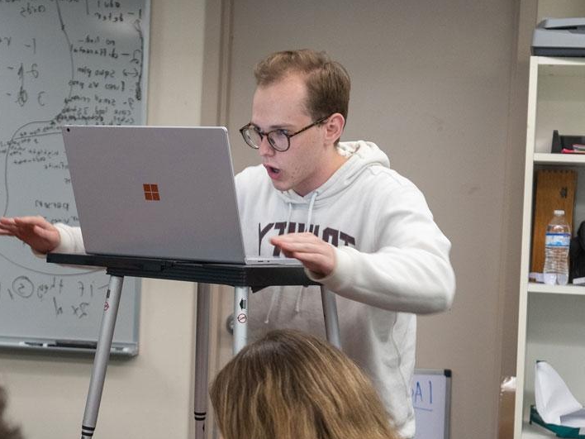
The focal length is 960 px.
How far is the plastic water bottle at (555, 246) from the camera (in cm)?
290.0
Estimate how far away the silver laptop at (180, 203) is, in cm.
159.5
